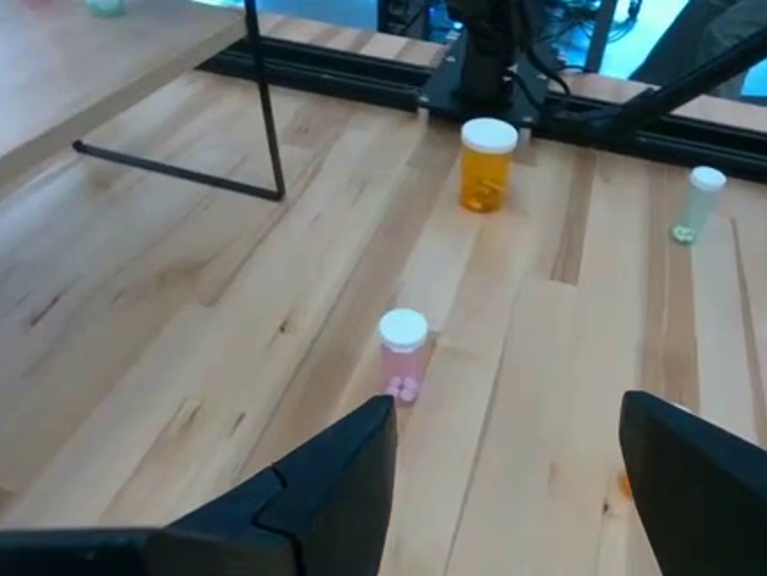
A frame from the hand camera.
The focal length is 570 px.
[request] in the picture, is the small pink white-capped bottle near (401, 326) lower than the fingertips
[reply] no
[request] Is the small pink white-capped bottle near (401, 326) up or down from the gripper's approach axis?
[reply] down
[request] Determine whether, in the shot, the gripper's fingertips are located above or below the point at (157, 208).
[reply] below
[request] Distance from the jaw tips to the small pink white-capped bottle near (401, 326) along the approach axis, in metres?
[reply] 0.195 metres
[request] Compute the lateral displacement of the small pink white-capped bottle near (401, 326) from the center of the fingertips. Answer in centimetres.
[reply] left 4.0 centimetres
